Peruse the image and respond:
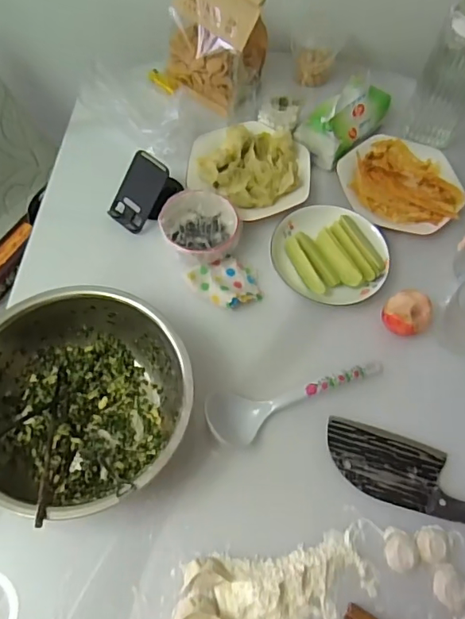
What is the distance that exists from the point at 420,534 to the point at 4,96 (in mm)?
1105

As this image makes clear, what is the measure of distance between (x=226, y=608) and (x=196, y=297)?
0.399 metres

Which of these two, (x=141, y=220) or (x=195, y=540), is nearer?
(x=195, y=540)

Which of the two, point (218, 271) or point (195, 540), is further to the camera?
point (218, 271)

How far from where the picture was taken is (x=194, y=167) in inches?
33.61

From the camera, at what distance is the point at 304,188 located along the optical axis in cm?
84.1

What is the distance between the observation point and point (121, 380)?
0.675 m

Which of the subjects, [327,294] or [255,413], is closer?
[255,413]

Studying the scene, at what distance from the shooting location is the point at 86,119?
90.9cm

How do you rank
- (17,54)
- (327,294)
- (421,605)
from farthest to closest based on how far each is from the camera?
(17,54) → (327,294) → (421,605)

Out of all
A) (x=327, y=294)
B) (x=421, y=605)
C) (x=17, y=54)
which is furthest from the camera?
(x=17, y=54)

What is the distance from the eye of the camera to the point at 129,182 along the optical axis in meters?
0.804

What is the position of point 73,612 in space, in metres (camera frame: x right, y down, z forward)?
(-0.177, 0.337, 0.566)

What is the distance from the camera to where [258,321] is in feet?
2.430

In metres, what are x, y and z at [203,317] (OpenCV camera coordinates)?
(-0.041, 0.011, 0.736)

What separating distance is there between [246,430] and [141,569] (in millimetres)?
200

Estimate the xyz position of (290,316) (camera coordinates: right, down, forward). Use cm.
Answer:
(8.5, 1.0, 74.3)

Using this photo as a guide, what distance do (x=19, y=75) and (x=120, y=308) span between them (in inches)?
45.89

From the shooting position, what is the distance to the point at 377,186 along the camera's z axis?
0.856m

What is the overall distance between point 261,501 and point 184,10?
2.697ft

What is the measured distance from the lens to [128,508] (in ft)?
2.016

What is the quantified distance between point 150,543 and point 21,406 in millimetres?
242

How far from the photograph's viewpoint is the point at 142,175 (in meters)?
0.787
